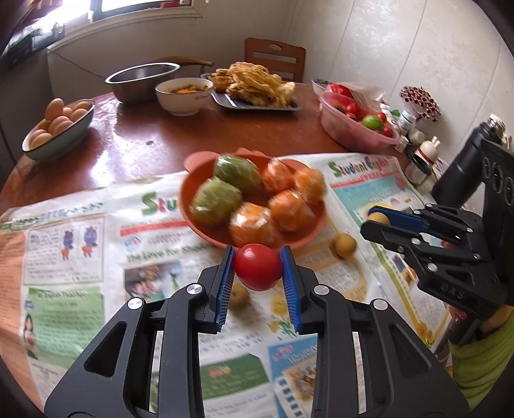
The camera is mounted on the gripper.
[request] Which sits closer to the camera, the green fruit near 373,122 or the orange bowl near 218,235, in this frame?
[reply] orange bowl
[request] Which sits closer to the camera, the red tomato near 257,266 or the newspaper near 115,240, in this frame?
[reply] red tomato
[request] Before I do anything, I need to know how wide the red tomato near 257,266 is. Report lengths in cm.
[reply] 2.9
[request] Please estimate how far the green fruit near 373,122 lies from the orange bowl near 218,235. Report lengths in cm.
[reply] 36.9
